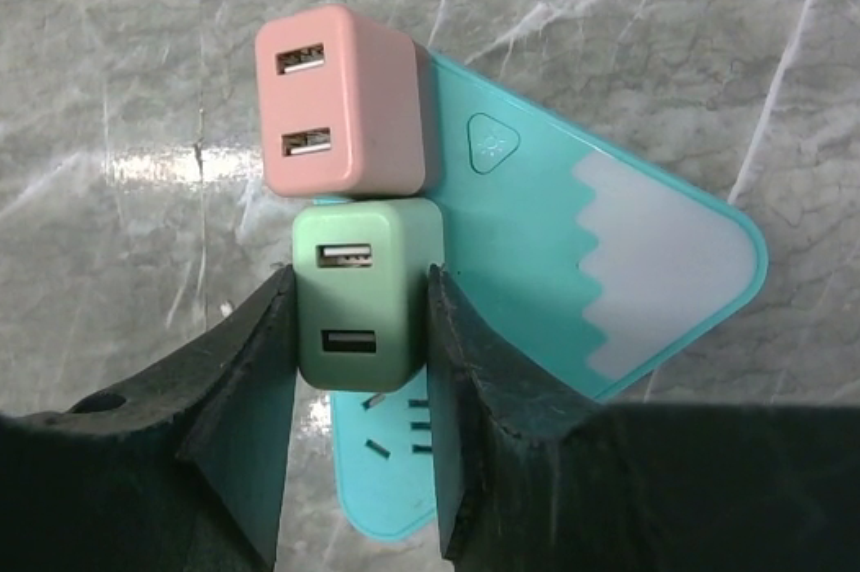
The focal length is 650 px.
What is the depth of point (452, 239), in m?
0.175
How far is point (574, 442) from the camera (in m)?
0.042
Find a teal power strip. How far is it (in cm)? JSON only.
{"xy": [589, 254], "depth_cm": 17.1}
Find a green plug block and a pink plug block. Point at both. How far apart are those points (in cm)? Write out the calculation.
Green plug block: pixel (363, 254), depth ≈ 13.6 cm
Pink plug block: pixel (337, 74), depth ≈ 13.7 cm
Difference in the image plane ≈ 3.9 cm
Depth difference = 13.7 − 13.6 = 0.1 cm
Total distance = √(difference in the image plane² + depth difference²) = √(3.9² + 0.1²) = 3.9 cm
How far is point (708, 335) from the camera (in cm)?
19.6
